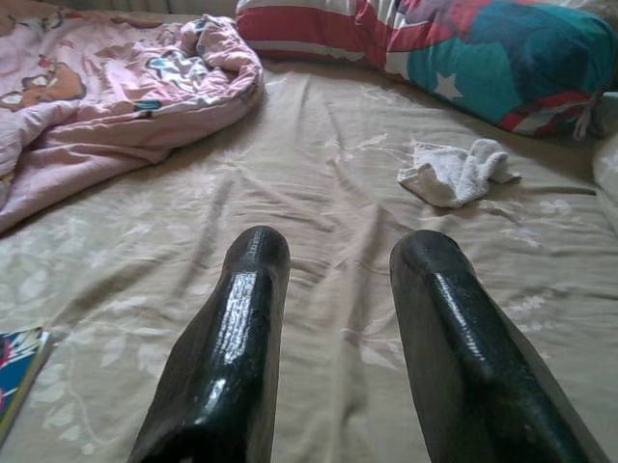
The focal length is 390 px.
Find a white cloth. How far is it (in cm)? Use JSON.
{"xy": [454, 173], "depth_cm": 52.0}
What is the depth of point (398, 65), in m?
0.718
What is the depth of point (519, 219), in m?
0.475
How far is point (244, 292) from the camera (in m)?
0.068
